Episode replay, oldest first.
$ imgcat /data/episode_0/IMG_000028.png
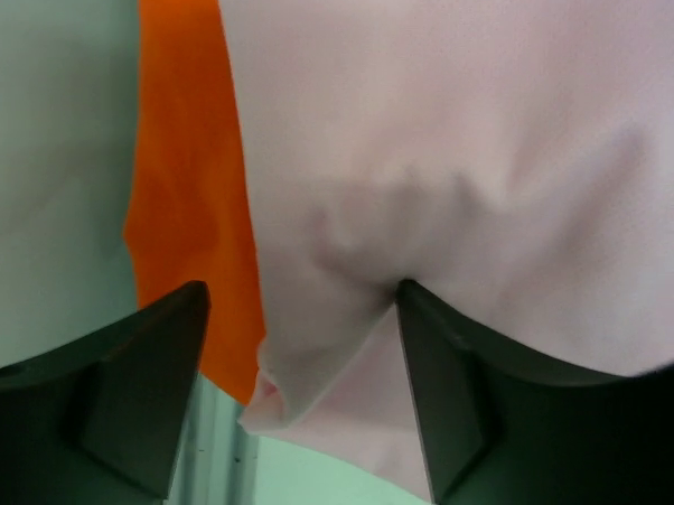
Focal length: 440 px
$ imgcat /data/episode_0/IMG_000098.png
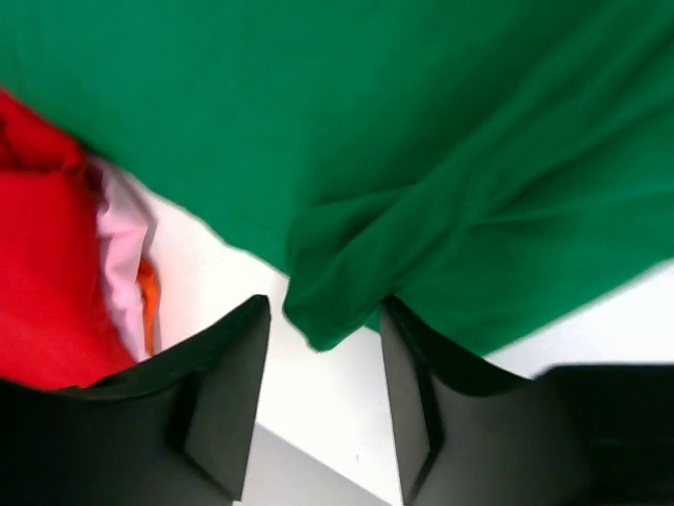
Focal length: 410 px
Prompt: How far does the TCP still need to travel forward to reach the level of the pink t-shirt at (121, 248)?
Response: 6.5cm

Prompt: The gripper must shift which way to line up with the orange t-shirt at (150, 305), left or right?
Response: left

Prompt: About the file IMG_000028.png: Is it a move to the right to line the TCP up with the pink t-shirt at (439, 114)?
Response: yes

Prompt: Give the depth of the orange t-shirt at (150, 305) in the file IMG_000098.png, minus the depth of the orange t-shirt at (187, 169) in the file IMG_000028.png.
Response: 12.3cm

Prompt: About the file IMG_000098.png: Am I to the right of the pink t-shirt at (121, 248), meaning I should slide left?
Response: yes

